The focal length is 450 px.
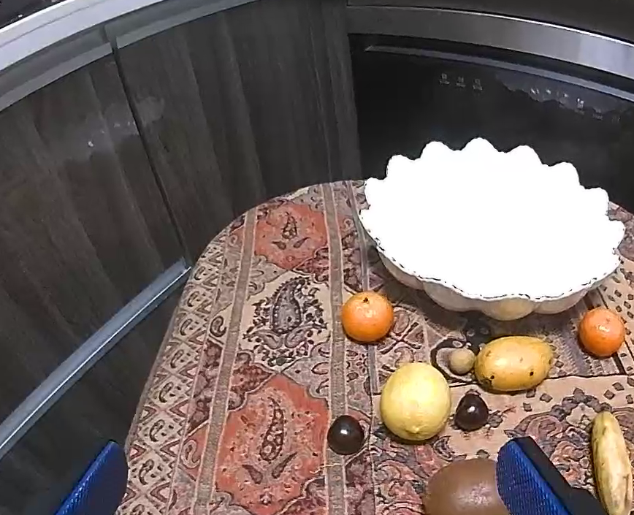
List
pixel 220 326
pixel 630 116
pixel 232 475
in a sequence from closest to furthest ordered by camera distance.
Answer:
pixel 232 475 → pixel 220 326 → pixel 630 116

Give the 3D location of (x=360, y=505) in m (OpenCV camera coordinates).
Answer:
(0.032, 0.178, 0.289)

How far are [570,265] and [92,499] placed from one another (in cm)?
48.4

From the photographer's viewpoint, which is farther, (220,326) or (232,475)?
(220,326)

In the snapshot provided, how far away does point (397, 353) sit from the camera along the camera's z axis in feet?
1.312

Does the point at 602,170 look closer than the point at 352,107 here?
Yes

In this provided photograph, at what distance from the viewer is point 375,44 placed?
2.286 ft

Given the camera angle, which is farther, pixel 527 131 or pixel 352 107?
pixel 352 107

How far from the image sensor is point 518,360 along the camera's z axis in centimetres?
33.6

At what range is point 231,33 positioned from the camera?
1.876 feet

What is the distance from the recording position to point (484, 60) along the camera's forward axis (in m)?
0.600

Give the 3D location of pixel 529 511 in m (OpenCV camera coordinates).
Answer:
(0.050, 0.058, 0.084)

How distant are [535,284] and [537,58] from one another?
0.349 metres

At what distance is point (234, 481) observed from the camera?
31.6 centimetres

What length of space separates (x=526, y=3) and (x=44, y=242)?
683mm

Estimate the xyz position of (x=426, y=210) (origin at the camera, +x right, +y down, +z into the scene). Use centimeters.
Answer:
(13.0, -5.7, 52.6)

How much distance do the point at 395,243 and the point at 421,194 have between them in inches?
3.76

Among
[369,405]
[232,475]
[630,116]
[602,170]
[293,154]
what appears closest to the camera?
[232,475]

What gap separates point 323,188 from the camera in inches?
25.13

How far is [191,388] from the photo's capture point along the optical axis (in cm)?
39.4

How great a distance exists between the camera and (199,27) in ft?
1.726

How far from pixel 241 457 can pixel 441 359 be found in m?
0.195

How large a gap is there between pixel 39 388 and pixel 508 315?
544 millimetres
